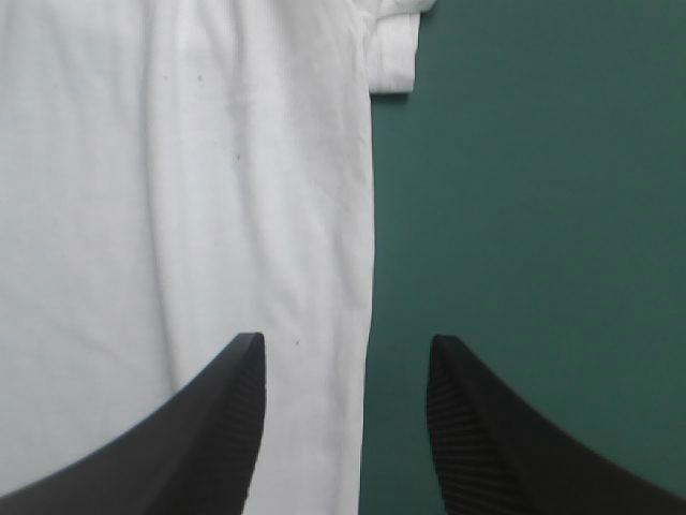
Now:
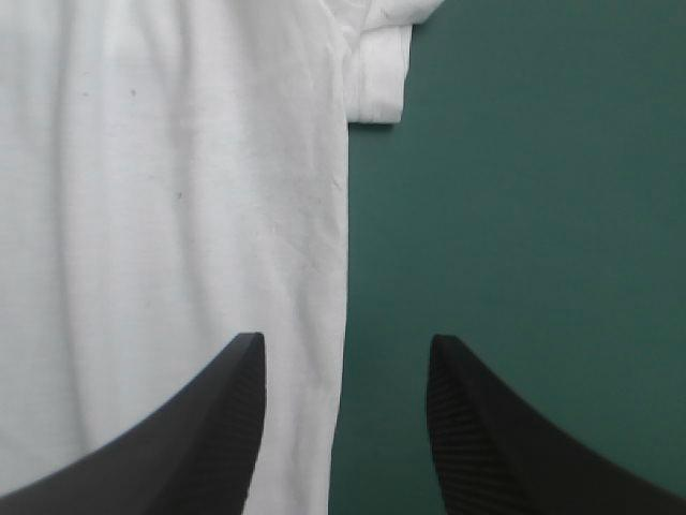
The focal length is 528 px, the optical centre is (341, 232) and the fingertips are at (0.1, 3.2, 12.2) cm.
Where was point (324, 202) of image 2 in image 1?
[352, 156]
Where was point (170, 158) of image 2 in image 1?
[230, 127]
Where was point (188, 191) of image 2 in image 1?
[244, 153]
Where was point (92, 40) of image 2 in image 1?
[168, 38]
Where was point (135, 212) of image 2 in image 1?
[204, 171]
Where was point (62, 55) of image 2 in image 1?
[146, 51]
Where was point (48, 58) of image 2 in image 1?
[135, 54]
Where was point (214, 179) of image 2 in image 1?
[265, 143]
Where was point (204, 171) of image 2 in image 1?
[257, 136]
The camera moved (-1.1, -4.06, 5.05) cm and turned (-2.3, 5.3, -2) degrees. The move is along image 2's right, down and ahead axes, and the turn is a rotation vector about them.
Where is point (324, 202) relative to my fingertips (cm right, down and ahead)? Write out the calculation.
Match in image 1: (352, 156)
Lens distortion: small
With the camera's turn undone = (352, 156) rotated by (2.3, -5.3, 2) degrees = (306, 134)
Parallax in y = 134 - 202 = -68 px
Pixels from centre = 134 - 232 = -98 px
Depth = (focal length × move down - pixels from centre × move ahead) / parallax = (528 × (-4.06) - (-98) × 5.05) / (-68) = (-2143.68 - (-494.9)) / (-68) = -1648.78 / (-68) = 24.2 cm
Right of the camera = (x - centre x) × depth / focal length = (324 - 341) × 24.2 / 528 = -0.8 cm
Down from the camera = (y - centre y) × depth / focal length = (202 - 232) × 24.2 / 528 = -1.4 cm
Offset = (right, down, depth) - fingertips = (-0.8, -1.4, 24.2) - (0.1, 3.2, 12.2) = (-0.9, -4.6, 12.0) cm
Between the fingers? no
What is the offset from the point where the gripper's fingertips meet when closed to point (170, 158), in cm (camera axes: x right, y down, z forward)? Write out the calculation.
Match in image 1: (230, 127)
Lens distortion: small
With the camera's turn undone = (230, 127) rotated by (2.3, -5.3, 2) degrees = (181, 97)
Parallax in y = 97 - 158 = -61 px
Pixels from centre = 97 - 232 = -135 px
Depth = (focal length × move down - pixels from centre × move ahead) / parallax = (528 × (-4.06) - (-135) × 5.05) / (-61) = (-2143.68 - (-681.75)) / (-61) = -1461.93 / (-61) = 24.0 cm
Right of the camera = (x - centre x) × depth / focal length = (170 - 341) × 24.0 / 528 = -7.8 cm
Down from the camera = (y - centre y) × depth / focal length = (158 - 232) × 24.0 / 528 = -3.4 cm
Offset = (right, down, depth) - fingertips = (-7.8, -3.4, 24.0) - (0.1, 3.2, 12.2) = (-7.9, -6.6, 11.8) cm
Between the fingers? no
